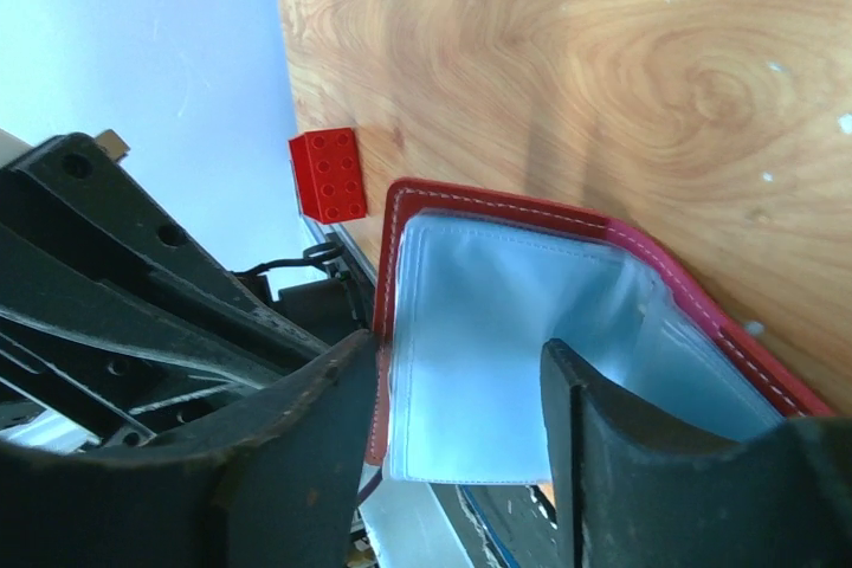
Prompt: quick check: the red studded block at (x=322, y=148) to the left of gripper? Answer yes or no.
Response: yes

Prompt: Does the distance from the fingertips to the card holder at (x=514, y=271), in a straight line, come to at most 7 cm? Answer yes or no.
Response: yes

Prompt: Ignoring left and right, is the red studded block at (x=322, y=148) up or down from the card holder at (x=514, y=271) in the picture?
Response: up

